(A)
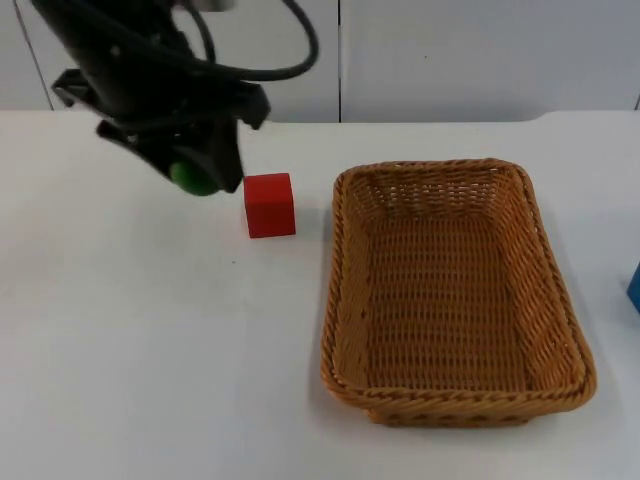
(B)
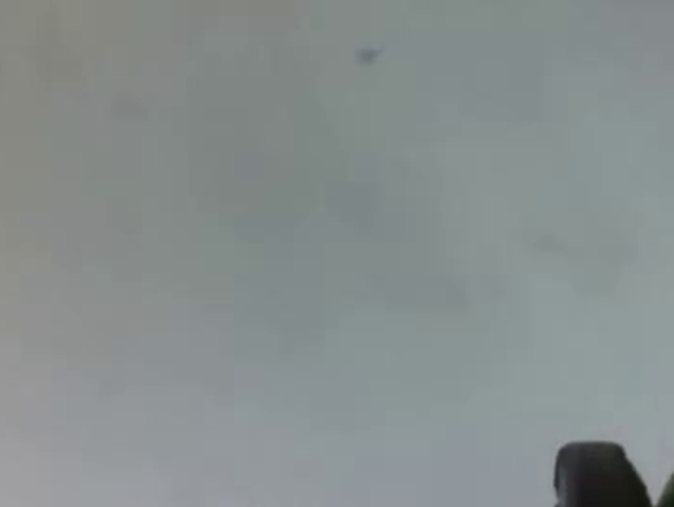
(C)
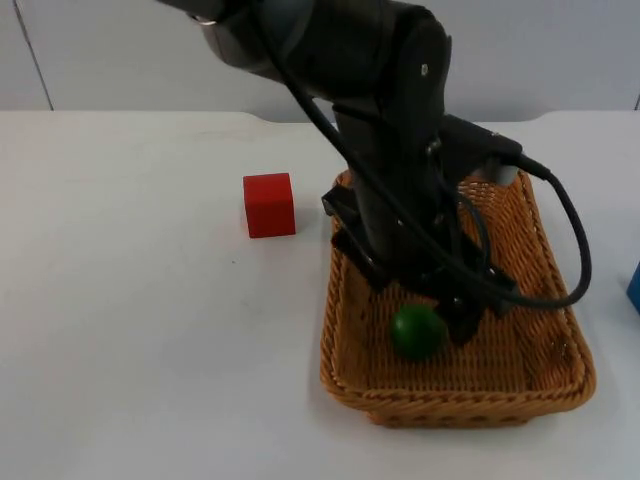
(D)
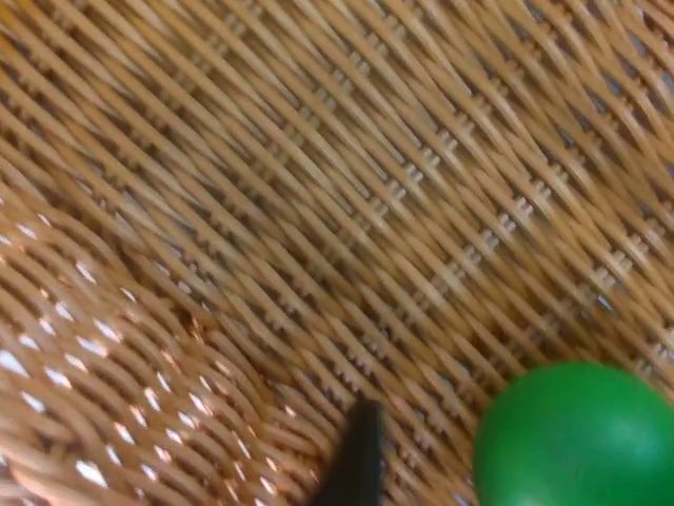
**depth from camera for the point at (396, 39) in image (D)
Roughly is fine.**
about 14 cm

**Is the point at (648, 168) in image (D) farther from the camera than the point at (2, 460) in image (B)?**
no

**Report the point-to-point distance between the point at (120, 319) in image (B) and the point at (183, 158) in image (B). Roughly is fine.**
about 4 cm

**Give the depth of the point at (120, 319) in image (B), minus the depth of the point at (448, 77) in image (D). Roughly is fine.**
12 cm

